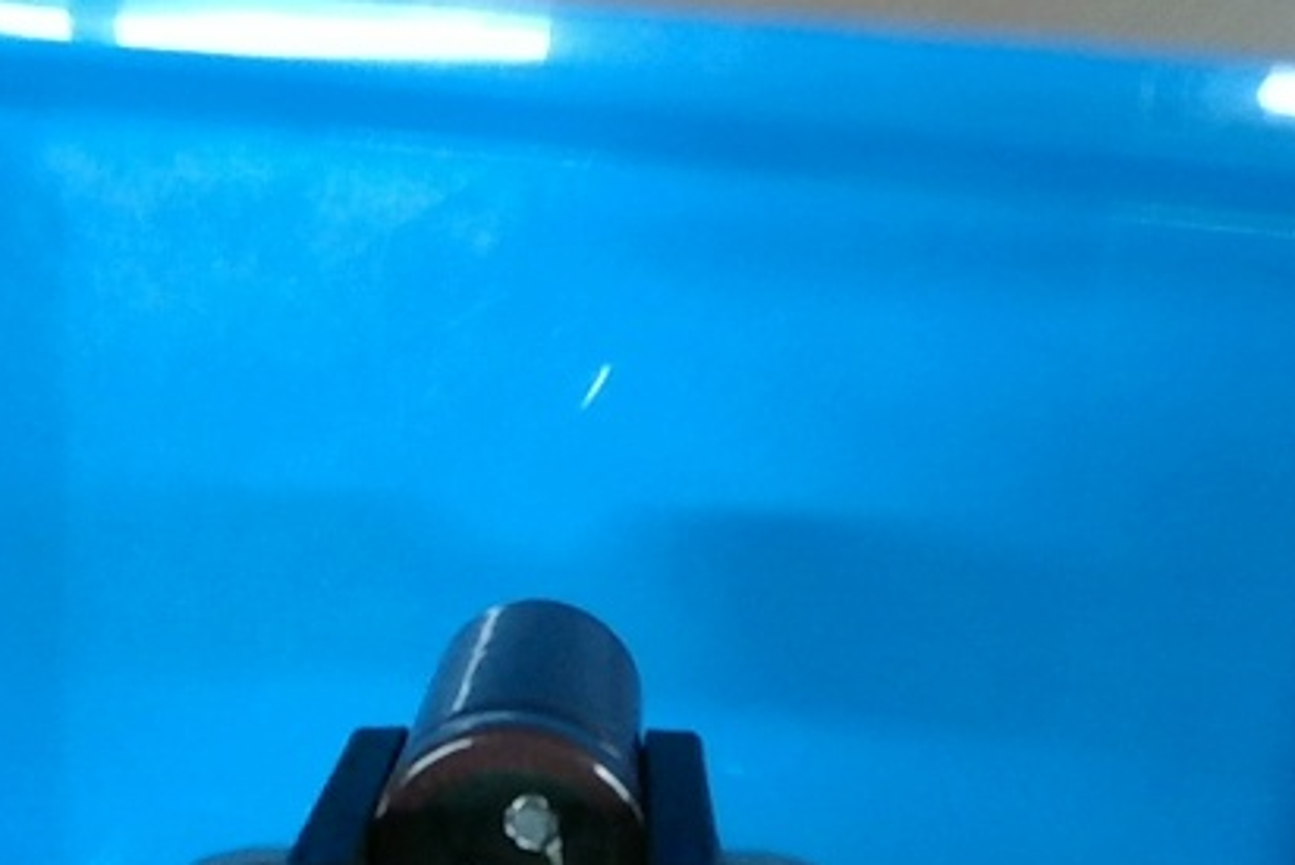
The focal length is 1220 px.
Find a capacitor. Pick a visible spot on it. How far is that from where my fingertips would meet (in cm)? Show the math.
Where the fingertips would meet: at (521, 845), depth ≈ 16.4 cm
Capacitor: at (526, 721), depth ≈ 13.3 cm
Forward = object depth - fingertip depth = 13.3 - 16.4 = -3.1 cm
Right of the fingertips ≈ 0.3 cm
Down from the fingertips ≈ -2.6 cm
Straight-line distance = √(forward² + right² + down²) = √((-3.1)² + 0.3² + (-2.6)²) = 4.1 cm
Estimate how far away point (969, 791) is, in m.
0.236
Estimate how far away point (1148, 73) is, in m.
0.183
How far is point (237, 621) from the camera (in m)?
0.242
